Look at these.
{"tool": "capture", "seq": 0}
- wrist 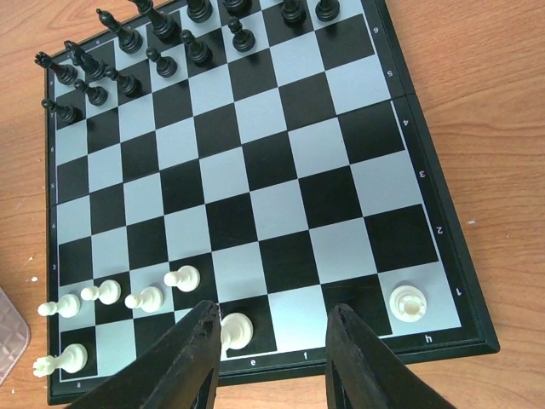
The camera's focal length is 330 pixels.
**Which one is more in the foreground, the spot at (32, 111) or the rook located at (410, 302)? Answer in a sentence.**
Measured from the camera, the closer of the spot at (32, 111) and the rook located at (410, 302) is the rook located at (410, 302).

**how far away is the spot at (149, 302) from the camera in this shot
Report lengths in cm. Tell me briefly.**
The spot at (149, 302) sits 20.6 cm from the camera.

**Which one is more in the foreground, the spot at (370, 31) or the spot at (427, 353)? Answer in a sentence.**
Between the spot at (427, 353) and the spot at (370, 31), the nearer to the camera turns out to be the spot at (427, 353).

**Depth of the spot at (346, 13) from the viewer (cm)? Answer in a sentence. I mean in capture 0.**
The spot at (346, 13) lies at roughly 21.5 cm from the camera.

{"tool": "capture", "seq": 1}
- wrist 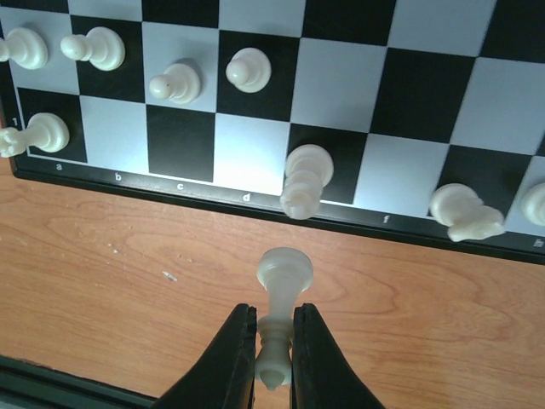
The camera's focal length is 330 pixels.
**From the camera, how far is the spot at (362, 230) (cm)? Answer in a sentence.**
Seen from the camera, the spot at (362, 230) lies at a depth of 15.0 cm.

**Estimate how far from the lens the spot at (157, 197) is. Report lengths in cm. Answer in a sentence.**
Measured from the camera, the spot at (157, 197) is 16.0 cm away.

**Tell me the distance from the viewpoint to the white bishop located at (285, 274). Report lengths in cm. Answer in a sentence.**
Seen from the camera, the white bishop located at (285, 274) lies at a depth of 10.5 cm.

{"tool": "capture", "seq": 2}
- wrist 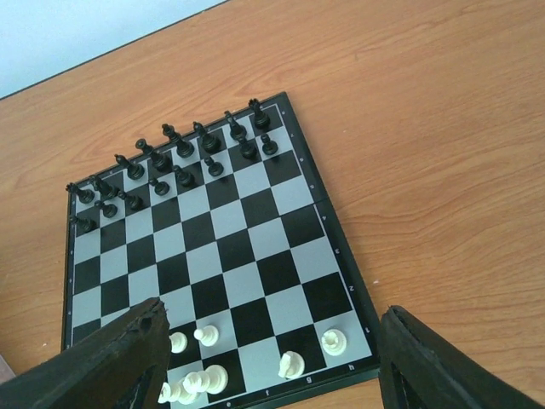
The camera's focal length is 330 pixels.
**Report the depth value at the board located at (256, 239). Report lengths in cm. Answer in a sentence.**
The distance from the camera to the board located at (256, 239) is 29.6 cm.

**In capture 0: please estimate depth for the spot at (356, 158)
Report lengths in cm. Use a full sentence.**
The distance between the camera and the spot at (356, 158) comes out to 19.4 cm.

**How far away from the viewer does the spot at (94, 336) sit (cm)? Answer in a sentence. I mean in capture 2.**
From the lens, the spot at (94, 336) is about 6.7 cm away.

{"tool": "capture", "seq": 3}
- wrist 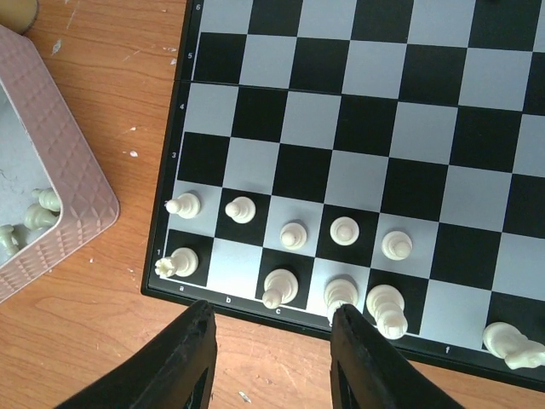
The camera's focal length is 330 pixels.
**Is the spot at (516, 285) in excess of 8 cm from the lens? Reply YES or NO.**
YES

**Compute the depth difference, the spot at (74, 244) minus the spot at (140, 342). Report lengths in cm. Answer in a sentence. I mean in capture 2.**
The distance from the camera to the spot at (74, 244) exceeds that to the spot at (140, 342) by 28.2 cm.

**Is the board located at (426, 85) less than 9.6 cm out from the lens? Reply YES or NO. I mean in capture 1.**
NO

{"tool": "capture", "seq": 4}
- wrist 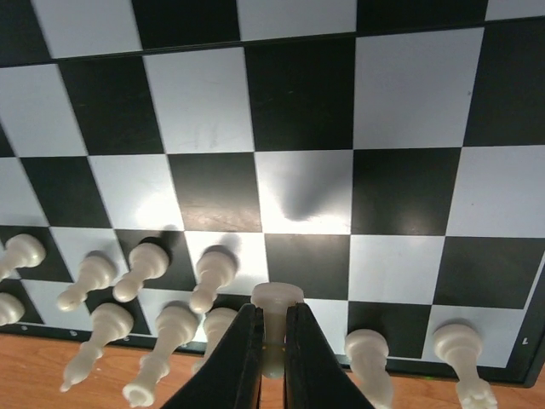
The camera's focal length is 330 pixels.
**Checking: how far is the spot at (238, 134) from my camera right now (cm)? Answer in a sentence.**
The distance from the camera to the spot at (238, 134) is 10.7 cm.

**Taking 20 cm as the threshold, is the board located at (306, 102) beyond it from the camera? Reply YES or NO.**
NO

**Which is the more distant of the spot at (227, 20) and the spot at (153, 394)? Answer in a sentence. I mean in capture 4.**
From the camera's viewpoint, the farther of the spot at (227, 20) and the spot at (153, 394) is the spot at (153, 394).

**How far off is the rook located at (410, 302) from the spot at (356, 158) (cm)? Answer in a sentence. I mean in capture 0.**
Taking depth into account, the spot at (356, 158) and the rook located at (410, 302) are 8.5 cm apart.

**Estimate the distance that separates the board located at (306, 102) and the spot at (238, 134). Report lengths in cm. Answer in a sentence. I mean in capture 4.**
The 3D distance between the board located at (306, 102) and the spot at (238, 134) comes to 2.4 cm.

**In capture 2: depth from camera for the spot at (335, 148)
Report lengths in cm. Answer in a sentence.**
Along the camera's viewing axis, the spot at (335, 148) is 33.2 cm out.

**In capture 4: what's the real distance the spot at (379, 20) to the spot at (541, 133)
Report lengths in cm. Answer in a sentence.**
The distance from the spot at (379, 20) to the spot at (541, 133) is 5.5 cm.

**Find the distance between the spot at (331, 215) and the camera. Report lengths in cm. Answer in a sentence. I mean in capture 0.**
The camera is separated from the spot at (331, 215) by 19.2 cm.

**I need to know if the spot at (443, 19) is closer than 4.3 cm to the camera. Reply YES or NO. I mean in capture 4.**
NO

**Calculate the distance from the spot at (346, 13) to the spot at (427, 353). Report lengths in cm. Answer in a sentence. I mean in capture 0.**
The spot at (346, 13) and the spot at (427, 353) sit about 20.6 cm from each other.

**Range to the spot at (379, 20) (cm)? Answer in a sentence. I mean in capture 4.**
The spot at (379, 20) appears at a camera distance of 8.6 cm.

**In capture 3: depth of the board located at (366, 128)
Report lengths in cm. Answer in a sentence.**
In camera coordinates, the board located at (366, 128) has a depth of 18.9 cm.

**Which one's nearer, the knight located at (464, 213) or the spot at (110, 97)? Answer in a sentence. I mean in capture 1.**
From the camera's viewpoint, the closer of the knight located at (464, 213) and the spot at (110, 97) is the knight located at (464, 213).

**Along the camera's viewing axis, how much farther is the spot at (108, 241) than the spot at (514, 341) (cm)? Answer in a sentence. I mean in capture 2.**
The offset in depth of the spot at (108, 241) relative to the spot at (514, 341) is 11.8 cm.

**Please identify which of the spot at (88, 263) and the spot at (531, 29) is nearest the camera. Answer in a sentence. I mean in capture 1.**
Between the spot at (88, 263) and the spot at (531, 29), the one more in the foreground is the spot at (531, 29).

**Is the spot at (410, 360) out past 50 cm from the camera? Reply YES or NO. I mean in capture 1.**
NO

